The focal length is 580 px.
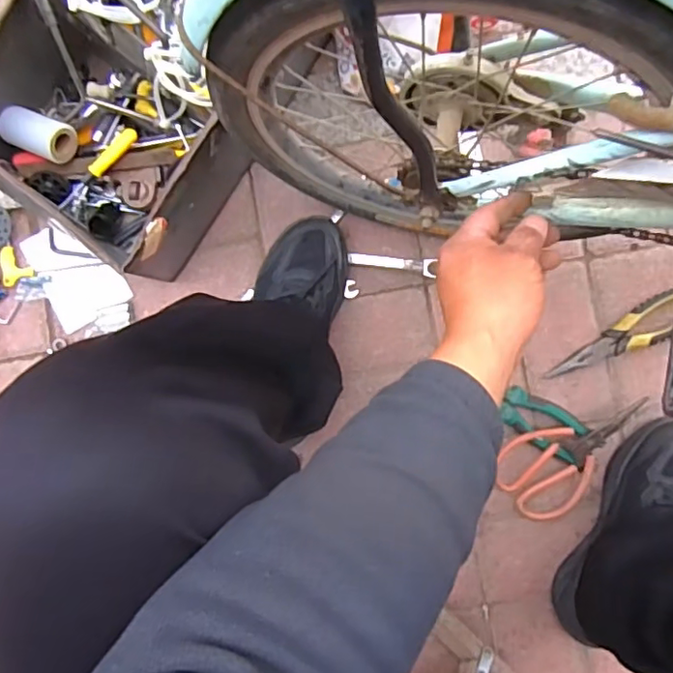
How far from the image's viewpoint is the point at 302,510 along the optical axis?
290 mm

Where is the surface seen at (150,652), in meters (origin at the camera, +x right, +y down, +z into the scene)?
(-0.075, 0.125, 0.237)

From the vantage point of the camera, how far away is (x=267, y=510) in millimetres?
288

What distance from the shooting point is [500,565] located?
743 millimetres

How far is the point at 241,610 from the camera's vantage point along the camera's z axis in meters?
0.250

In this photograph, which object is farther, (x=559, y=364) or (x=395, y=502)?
(x=559, y=364)

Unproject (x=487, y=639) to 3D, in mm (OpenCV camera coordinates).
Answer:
(180, 364, 743)

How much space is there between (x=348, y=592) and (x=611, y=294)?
0.599 m

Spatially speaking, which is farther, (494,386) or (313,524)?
(494,386)

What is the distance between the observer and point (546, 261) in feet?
1.479

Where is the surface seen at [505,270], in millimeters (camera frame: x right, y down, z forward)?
(114, -47, 400)

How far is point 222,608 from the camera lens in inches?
9.77

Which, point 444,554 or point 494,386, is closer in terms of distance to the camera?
point 444,554

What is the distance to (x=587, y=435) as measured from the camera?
2.336 feet

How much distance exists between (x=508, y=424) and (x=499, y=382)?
0.362 meters

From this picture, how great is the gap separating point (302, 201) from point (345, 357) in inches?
8.21

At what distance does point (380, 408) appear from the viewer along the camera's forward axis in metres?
0.351

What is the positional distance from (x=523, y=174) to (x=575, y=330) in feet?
1.195

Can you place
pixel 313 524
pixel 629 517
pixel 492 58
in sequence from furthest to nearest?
pixel 629 517 → pixel 492 58 → pixel 313 524

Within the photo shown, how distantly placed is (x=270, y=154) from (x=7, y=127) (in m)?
0.336

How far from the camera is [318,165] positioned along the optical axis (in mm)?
616

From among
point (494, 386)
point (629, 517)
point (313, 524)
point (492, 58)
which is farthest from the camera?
point (629, 517)

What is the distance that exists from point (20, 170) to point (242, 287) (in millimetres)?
313
